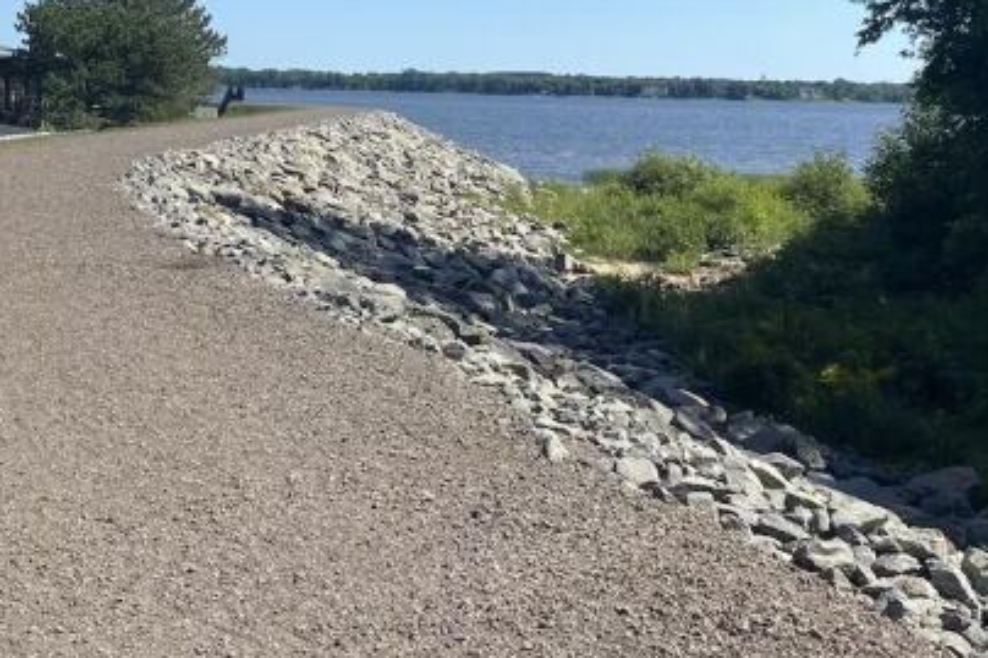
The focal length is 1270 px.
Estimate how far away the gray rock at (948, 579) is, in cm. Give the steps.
Endpoints: (934, 559), (969, 606)
Physical span ≈ 27.7 cm
Span in the image = √((969 − 934)² + (606 − 559)²) = 59 px
Distance = focal length × physical span / span in the image = 1270 × 27.7 / 59 = 596.3 cm
